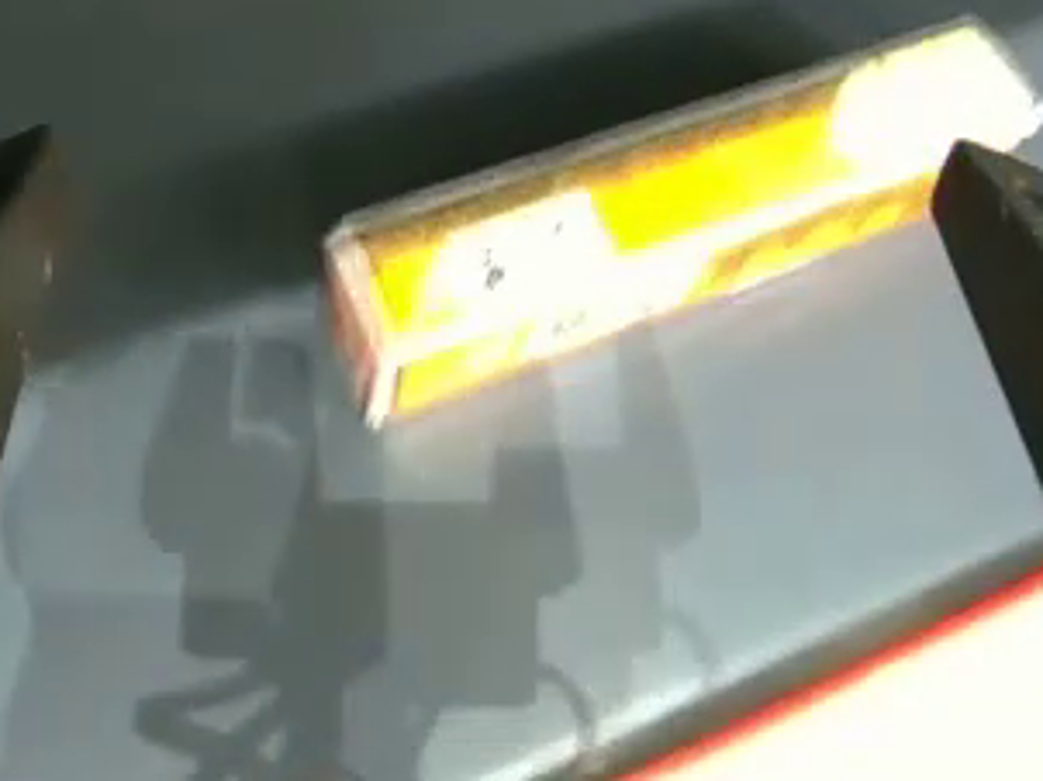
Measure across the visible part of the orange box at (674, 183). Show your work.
Real size ~ 5.1 cm
Opposite edges: (651, 120), (716, 295)
Size in pixels = sqrt((716 - 651)**2 + (295 - 120)**2) = 187 px
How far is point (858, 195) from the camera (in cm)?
28.6
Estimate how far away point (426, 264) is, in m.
0.27
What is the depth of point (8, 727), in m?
0.25
